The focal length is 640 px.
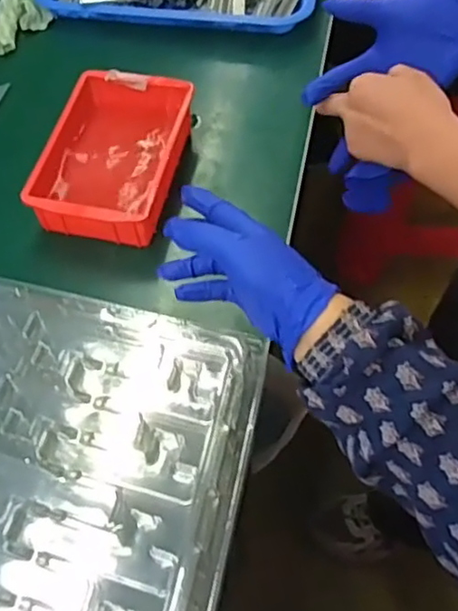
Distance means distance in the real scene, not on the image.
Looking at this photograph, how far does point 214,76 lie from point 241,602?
942mm

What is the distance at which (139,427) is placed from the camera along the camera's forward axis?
51.4cm

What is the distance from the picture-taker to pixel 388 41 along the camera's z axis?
1.957 ft

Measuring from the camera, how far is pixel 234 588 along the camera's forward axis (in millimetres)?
1249

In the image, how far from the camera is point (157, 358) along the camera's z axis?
0.532 m

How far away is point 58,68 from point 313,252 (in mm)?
643

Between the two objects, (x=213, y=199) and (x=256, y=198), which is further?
(x=256, y=198)

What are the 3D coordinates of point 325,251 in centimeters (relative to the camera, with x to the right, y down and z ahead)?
(18.4, -10.9, 126.0)

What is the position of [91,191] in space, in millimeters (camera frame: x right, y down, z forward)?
(-146, -122, 661)

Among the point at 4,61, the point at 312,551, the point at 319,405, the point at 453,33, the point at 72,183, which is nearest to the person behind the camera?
the point at 319,405

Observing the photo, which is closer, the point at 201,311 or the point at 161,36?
the point at 201,311

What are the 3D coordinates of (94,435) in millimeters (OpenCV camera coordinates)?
(-106, 100, 511)

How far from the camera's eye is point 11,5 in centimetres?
80.7

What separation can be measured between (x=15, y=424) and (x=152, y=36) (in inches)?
22.70

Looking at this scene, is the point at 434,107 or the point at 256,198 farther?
the point at 256,198

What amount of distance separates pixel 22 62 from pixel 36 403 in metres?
0.492

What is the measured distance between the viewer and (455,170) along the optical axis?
0.475m

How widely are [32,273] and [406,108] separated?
0.388 m

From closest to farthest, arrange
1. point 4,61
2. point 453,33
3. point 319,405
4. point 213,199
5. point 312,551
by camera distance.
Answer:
point 319,405
point 213,199
point 453,33
point 4,61
point 312,551

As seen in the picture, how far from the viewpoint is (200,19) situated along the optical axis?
80.3 cm

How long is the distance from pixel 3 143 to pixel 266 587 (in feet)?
3.068

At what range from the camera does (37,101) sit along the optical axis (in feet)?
2.458

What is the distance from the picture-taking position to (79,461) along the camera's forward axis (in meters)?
0.501
